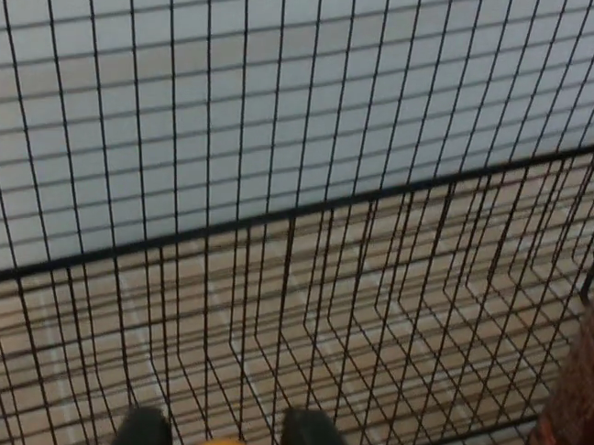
quick q: the spot at pixel <261, 332> under 300 millimetres from the cam?
=> no
Depth of the spot at pixel <322, 396> from the viewer? (in mm)
=> 431 millimetres
What's the z-distance of the spot at pixel <279, 49> from the camera? (in mm)
=> 445 millimetres
At what distance from the camera does the spot at pixel <329, 332> appear? (in mm)
=> 465 millimetres
